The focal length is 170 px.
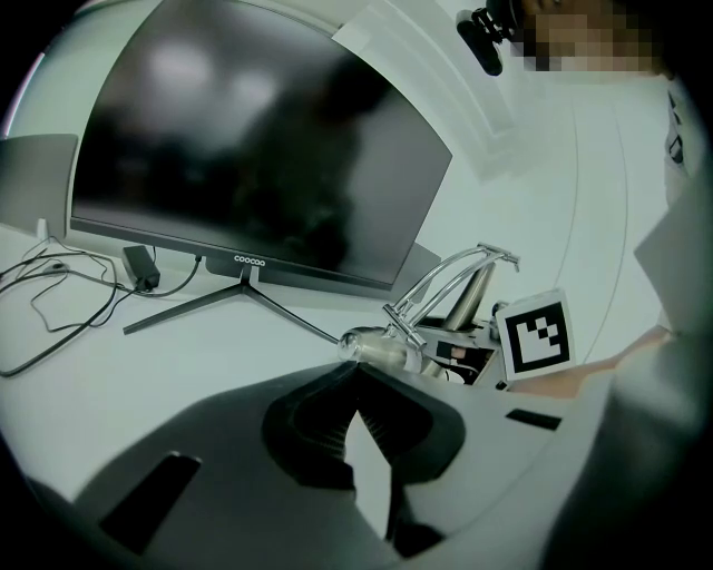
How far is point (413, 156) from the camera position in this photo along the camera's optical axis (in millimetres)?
259

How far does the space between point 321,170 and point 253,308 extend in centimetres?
25.7

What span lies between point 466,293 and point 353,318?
278mm

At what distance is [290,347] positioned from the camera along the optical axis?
0.787 feet

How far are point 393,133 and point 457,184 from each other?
0.614 meters

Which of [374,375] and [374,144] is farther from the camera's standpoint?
[374,144]

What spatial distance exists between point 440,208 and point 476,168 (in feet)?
1.308

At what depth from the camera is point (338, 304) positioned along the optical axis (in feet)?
1.454

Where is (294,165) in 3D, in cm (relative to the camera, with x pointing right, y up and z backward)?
(-8.1, 15.3, -18.5)

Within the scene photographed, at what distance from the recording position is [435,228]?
2.180 ft

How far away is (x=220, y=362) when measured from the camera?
162mm

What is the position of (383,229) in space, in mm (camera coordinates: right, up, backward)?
(50, 102, -310)

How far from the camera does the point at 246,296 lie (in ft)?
0.970

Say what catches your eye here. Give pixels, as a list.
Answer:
- lamp (445, 295)

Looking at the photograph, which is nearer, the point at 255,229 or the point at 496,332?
the point at 496,332

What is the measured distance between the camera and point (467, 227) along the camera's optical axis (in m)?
0.797

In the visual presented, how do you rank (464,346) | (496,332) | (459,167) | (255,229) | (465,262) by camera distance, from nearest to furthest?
(496,332)
(464,346)
(255,229)
(459,167)
(465,262)

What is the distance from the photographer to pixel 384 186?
0.869ft
